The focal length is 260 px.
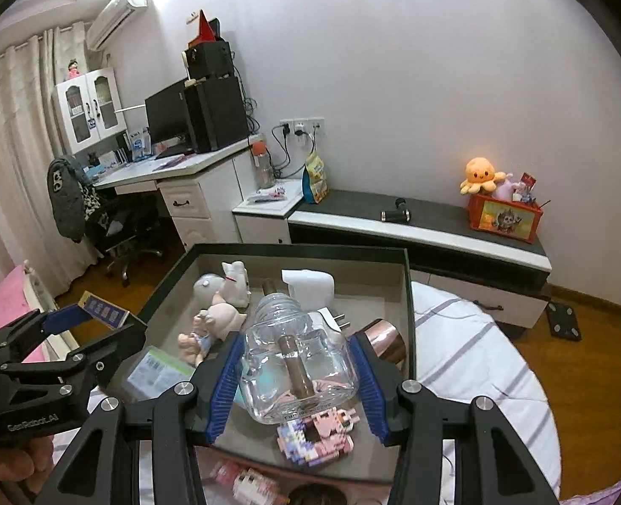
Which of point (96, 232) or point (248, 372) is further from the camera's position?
point (96, 232)

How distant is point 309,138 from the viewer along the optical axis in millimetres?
1239

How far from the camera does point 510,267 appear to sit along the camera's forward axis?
80.6 cm

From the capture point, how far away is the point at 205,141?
43.61 inches

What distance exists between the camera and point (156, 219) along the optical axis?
5.553 feet

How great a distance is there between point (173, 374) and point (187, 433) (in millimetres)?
176

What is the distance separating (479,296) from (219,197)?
1210 millimetres

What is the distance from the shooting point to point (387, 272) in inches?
11.34

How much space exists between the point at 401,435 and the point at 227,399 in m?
0.059

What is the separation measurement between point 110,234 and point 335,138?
1.515 m

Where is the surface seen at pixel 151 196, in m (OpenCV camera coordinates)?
(-1.215, -0.459, 1.715)

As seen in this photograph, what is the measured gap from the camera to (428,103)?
3.024 feet

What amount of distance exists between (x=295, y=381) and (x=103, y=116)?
2.547 m

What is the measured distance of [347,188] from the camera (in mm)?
1326

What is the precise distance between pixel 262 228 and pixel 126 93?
1.851 meters

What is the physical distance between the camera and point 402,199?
1.116 m

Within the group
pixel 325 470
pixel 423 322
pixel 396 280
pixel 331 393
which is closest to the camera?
pixel 331 393

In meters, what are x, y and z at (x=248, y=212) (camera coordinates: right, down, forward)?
(-0.287, -0.188, 1.190)

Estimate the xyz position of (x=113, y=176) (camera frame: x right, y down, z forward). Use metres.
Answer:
(-1.409, -0.587, 1.442)

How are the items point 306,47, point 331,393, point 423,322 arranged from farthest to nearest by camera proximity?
point 306,47
point 423,322
point 331,393

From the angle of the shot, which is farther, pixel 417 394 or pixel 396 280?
pixel 396 280

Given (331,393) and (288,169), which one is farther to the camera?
(288,169)

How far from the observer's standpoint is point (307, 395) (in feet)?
0.281
